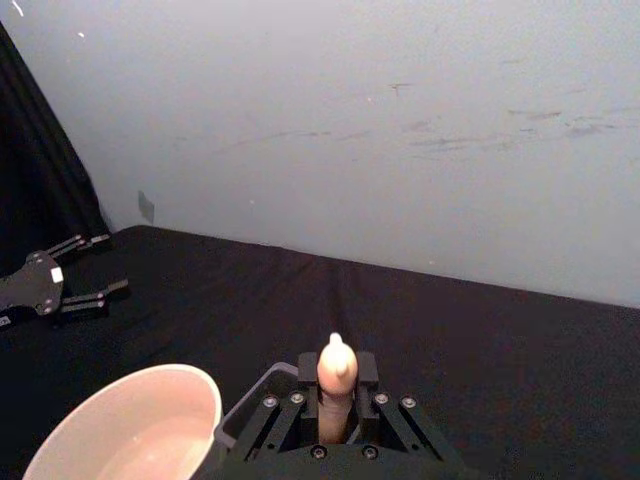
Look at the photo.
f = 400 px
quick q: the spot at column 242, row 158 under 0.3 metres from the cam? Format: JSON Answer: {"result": false}
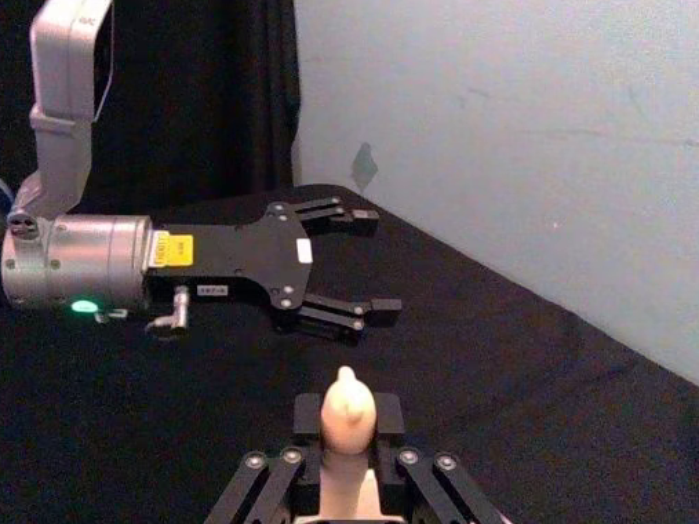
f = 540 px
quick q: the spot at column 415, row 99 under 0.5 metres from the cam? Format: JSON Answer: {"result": false}
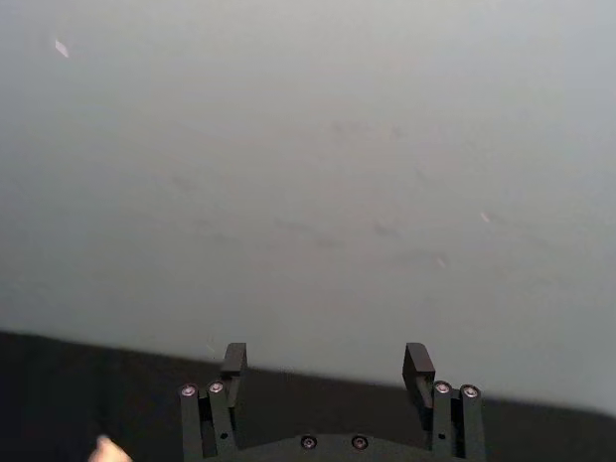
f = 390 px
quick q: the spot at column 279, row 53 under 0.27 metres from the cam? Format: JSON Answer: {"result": false}
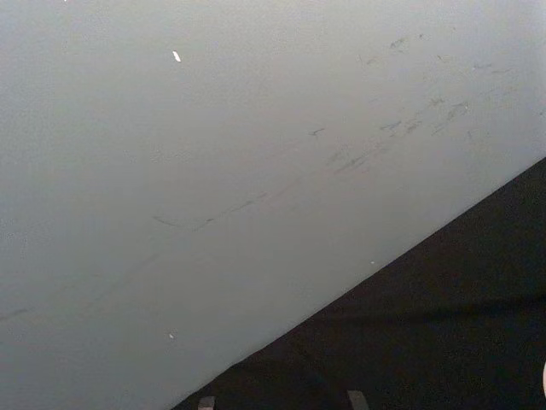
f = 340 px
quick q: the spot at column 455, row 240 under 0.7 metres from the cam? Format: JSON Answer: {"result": true}
